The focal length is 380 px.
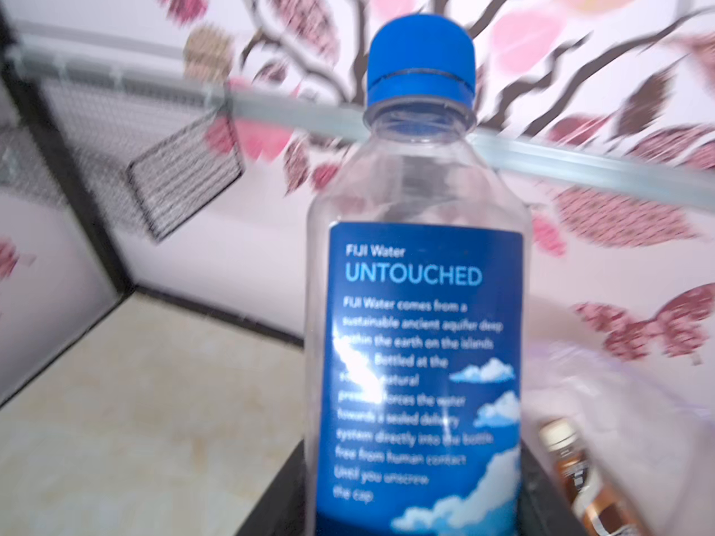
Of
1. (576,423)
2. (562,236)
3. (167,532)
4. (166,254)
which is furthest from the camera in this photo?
(166,254)

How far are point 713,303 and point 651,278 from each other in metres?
0.08

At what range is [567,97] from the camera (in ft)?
1.13

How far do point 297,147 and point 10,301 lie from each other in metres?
0.55

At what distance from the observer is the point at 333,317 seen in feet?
0.24

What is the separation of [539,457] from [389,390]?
0.40 meters

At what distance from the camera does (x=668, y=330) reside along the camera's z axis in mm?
467

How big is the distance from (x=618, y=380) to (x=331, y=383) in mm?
359

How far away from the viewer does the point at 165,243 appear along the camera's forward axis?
2.475ft

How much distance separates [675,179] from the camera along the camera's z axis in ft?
1.03

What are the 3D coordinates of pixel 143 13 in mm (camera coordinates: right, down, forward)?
(-256, -291, 476)

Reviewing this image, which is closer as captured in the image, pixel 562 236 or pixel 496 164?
pixel 496 164

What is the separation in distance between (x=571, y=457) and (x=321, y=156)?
0.45m

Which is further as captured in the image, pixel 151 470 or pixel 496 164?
pixel 151 470

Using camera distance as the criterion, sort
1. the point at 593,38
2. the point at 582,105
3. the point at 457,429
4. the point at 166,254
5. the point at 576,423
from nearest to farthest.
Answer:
the point at 457,429 → the point at 593,38 → the point at 582,105 → the point at 576,423 → the point at 166,254

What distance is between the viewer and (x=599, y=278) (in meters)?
0.46

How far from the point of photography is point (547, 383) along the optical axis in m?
0.36

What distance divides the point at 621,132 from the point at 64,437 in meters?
0.82

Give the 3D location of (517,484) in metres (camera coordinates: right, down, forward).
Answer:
(0.032, 0.040, 0.074)

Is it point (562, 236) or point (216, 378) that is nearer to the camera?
point (562, 236)

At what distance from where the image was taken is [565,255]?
1.509 ft

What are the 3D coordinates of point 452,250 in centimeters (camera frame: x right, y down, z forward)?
(1.8, -0.3, 7.0)

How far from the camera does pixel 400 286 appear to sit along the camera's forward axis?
0.07m
